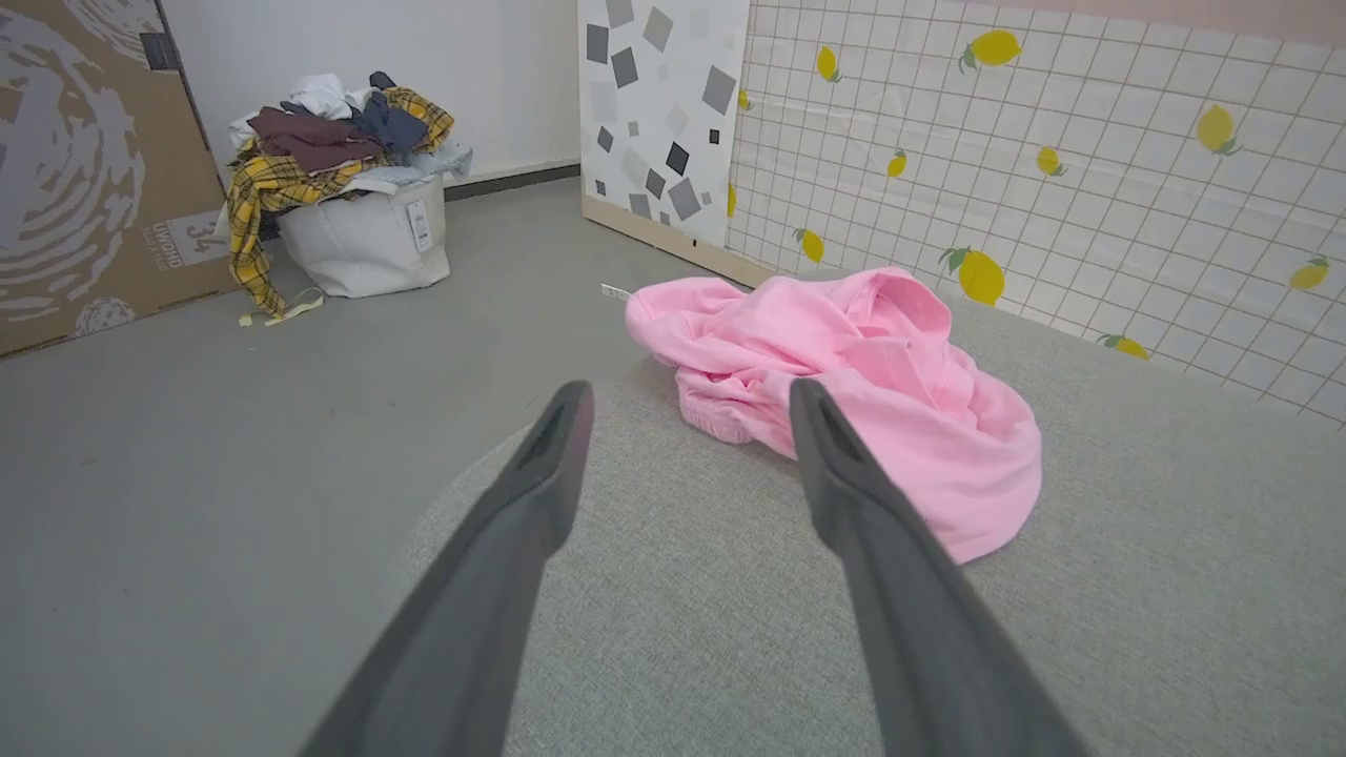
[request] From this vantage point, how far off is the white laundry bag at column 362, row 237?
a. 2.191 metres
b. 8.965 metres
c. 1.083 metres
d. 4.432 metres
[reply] c. 1.083 metres
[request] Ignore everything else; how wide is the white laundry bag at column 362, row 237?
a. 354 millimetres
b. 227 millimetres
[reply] b. 227 millimetres
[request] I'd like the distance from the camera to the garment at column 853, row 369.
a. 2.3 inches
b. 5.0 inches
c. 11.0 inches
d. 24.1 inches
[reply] c. 11.0 inches
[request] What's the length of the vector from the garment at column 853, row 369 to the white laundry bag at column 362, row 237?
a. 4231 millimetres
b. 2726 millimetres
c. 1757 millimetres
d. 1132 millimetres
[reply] d. 1132 millimetres
